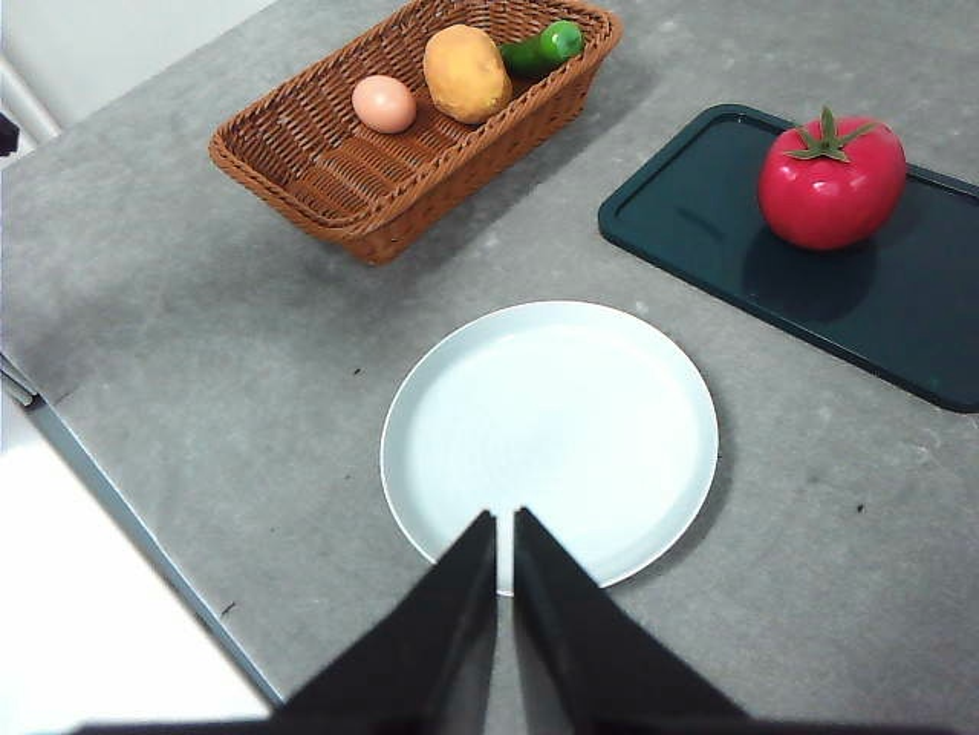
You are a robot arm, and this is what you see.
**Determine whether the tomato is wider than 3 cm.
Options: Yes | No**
Yes

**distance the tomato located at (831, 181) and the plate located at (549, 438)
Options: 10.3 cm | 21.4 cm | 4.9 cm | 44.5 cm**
21.4 cm

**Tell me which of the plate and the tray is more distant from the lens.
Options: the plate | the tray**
the tray

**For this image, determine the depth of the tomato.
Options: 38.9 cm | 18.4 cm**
38.9 cm

